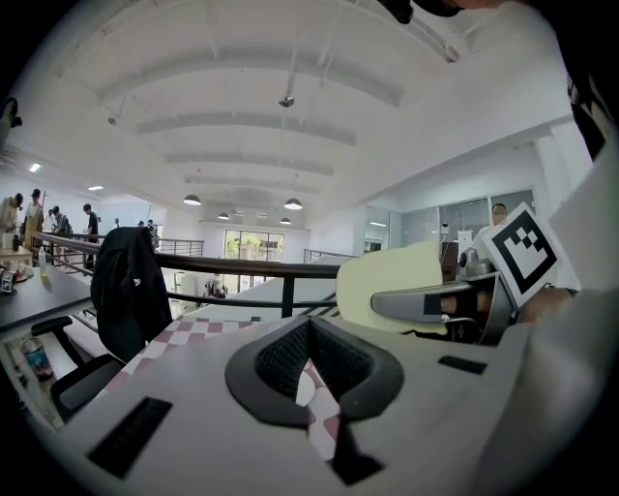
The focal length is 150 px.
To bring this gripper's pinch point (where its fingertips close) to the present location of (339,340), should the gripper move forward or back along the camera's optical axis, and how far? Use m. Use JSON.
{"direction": "back", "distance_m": 0.039}

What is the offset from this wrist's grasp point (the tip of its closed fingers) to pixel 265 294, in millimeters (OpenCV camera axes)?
(-636, 632, 1880)

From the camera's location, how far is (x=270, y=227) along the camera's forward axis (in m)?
6.208

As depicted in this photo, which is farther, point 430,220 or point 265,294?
point 430,220

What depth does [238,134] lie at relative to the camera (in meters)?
2.672

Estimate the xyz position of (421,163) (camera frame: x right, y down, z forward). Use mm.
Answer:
(1441, -1071, 1461)

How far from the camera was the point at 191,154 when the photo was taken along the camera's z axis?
307.2 cm

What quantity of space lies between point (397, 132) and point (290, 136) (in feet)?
7.188

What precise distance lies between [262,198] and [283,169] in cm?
190.9

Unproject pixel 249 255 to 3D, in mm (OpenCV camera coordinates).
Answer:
(-2676, 402, 6200)

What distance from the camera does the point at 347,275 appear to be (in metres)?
0.198

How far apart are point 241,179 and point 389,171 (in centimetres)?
445.2

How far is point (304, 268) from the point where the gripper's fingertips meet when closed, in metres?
0.639

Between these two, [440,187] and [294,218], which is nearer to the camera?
[440,187]

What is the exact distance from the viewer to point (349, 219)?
11.423 ft

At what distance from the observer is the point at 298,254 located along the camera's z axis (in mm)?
6372

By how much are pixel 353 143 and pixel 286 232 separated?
434.7 centimetres

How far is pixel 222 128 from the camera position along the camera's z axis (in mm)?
2427

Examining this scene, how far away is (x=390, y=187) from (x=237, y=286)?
7204mm

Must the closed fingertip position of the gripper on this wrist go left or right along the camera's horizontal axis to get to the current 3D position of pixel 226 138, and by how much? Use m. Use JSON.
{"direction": "left", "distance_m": 1.981}

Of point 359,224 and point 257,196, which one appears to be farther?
point 257,196

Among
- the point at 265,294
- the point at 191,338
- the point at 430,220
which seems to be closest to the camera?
the point at 191,338

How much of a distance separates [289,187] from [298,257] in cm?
295.6

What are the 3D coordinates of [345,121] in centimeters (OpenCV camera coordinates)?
(71.5, -244.9, 231.1)

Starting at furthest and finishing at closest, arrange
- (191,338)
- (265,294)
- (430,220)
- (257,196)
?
(257,196) → (430,220) → (265,294) → (191,338)

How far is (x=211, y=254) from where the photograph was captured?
19.531 ft

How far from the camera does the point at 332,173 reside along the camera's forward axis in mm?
4052
